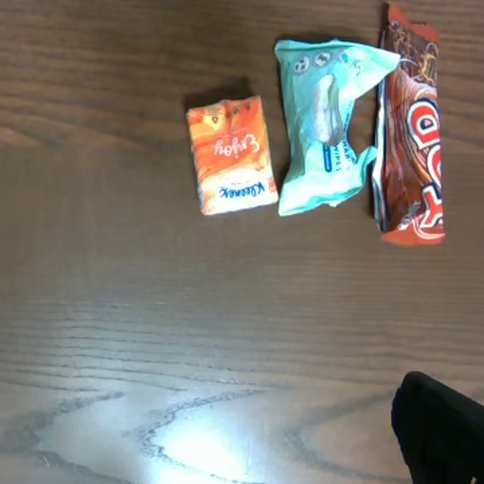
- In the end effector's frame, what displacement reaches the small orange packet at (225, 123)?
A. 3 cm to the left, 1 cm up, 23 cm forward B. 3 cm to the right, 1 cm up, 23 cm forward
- B.
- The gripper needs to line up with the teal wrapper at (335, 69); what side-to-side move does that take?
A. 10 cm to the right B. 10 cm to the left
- A.
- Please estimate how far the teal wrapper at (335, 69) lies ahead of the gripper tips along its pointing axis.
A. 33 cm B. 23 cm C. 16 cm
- B.
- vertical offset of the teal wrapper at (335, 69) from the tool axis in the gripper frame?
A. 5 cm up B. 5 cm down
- A.
